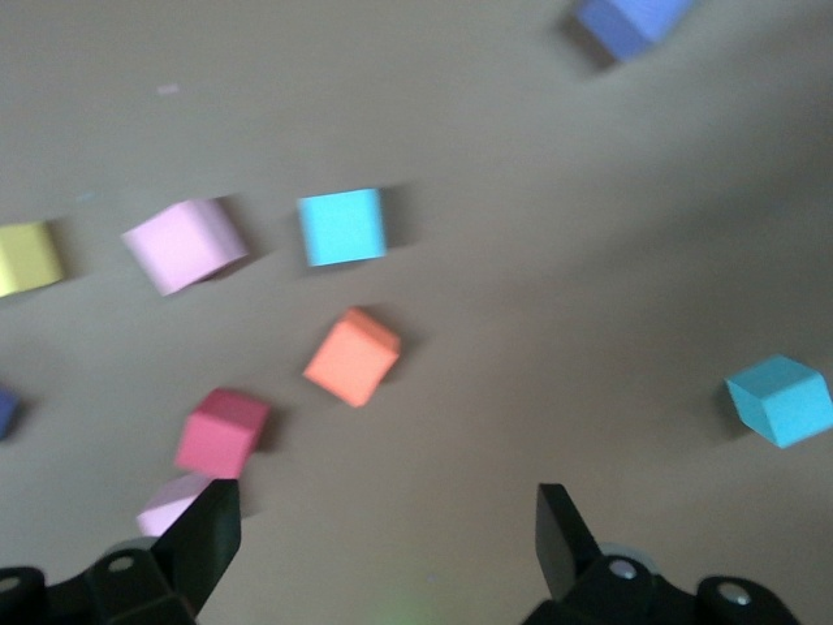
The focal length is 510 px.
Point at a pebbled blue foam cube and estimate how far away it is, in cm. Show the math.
Pixel: (778, 396)
Edge pixels: (766, 361), (800, 440)
Span in the image = √((800 − 766)² + (440 − 361)²) = 86 px
Actual span ≈ 8.3 cm
Distance from the camera = focal length × actual span ÷ span in the image = 510 × 8.3 ÷ 86 = 49.2 cm
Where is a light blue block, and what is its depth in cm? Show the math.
Pixel: (342, 227)
Edge pixels: (304, 233), (381, 221)
Span in the image = √((381 − 304)² + (233 − 221)²) = 78 px
Actual span ≈ 6.8 cm
Distance from the camera = focal length × actual span ÷ span in the image = 510 × 6.8 ÷ 78 = 44.5 cm
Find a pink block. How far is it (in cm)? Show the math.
Pixel: (189, 241)
Edge pixels: (164, 210), (204, 277)
Span in the image = √((204 − 164)² + (277 − 210)²) = 78 px
Actual span ≈ 6.5 cm
Distance from the camera = focal length × actual span ÷ span in the image = 510 × 6.5 ÷ 78 = 42.5 cm
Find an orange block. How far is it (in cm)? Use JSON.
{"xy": [359, 348], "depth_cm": 46.2}
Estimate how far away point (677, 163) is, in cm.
48.8
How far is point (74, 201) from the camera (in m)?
0.48
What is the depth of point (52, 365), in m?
0.52
